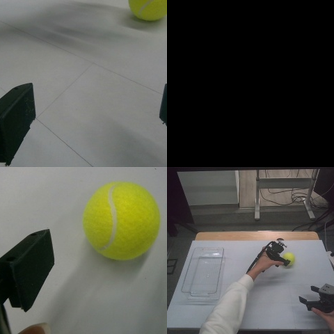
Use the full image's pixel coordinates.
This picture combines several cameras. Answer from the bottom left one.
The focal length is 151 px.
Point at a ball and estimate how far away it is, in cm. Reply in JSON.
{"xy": [121, 220], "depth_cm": 10.4}
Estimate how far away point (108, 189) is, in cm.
11.2
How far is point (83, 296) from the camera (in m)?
0.14
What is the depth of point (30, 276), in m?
0.07
